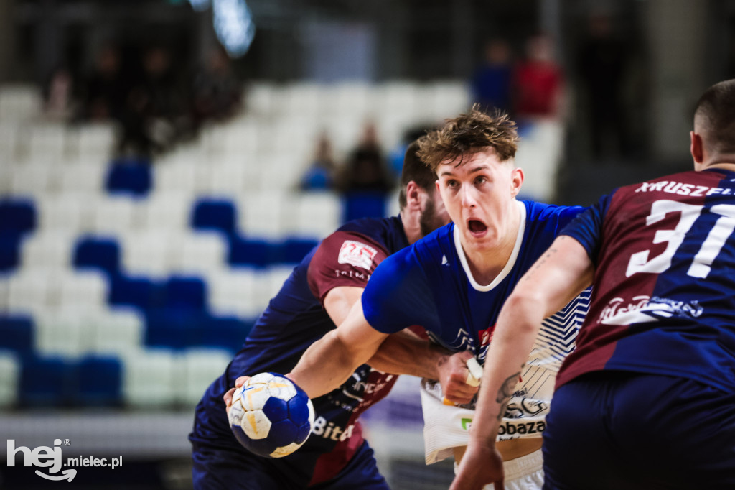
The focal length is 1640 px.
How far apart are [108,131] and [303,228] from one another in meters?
5.00

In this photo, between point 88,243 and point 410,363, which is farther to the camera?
point 88,243

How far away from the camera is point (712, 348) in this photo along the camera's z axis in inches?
165

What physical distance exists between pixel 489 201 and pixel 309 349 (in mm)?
1069

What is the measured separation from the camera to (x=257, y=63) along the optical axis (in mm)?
27109

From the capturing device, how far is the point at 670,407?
4.07m

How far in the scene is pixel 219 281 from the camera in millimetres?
17250

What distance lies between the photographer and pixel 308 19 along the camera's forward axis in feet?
87.5

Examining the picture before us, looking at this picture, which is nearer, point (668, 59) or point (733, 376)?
point (733, 376)

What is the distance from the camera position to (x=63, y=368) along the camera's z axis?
1567cm

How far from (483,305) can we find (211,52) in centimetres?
2056

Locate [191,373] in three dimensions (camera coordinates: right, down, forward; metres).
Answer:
(-1.65, 1.21, 15.35)

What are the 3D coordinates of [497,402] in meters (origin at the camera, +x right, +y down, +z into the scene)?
(0.37, 0.45, 4.69)

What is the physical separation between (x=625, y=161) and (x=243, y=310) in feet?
20.0

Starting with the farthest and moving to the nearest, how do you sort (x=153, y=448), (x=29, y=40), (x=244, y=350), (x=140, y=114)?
(x=29, y=40)
(x=140, y=114)
(x=153, y=448)
(x=244, y=350)

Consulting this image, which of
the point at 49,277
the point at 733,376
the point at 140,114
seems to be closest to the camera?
the point at 733,376

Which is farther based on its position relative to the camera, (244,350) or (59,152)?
(59,152)

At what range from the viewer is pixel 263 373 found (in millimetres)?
5918

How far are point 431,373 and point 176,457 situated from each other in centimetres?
896

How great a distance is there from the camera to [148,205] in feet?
63.7

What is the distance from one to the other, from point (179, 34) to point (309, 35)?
232cm

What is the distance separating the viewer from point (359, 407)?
23.3 feet

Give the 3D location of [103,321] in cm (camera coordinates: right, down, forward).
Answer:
(-263, 76, 1628)
